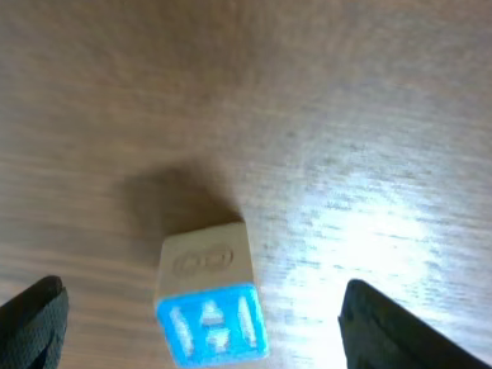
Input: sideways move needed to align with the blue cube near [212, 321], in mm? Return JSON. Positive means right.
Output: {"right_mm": 3}
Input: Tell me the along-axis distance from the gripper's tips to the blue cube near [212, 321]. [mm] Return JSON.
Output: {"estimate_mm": 17}
